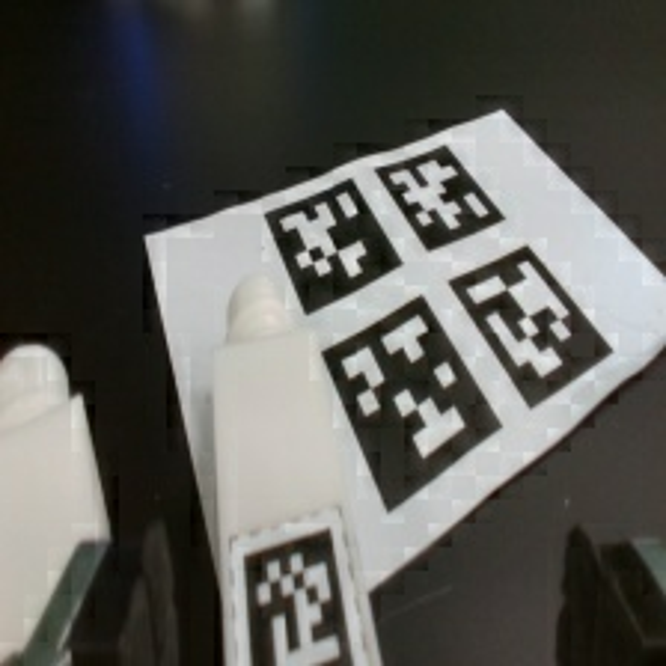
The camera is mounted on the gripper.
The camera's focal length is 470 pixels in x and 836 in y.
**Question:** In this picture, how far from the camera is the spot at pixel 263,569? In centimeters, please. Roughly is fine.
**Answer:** 10 cm

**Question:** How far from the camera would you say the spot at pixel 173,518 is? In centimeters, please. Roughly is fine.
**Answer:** 14 cm

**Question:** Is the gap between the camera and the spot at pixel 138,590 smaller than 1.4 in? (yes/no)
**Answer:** No

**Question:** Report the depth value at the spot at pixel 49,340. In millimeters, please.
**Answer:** 176 mm

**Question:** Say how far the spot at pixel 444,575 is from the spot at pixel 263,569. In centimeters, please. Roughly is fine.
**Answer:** 6 cm

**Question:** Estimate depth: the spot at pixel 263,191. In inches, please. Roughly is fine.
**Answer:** 9 in

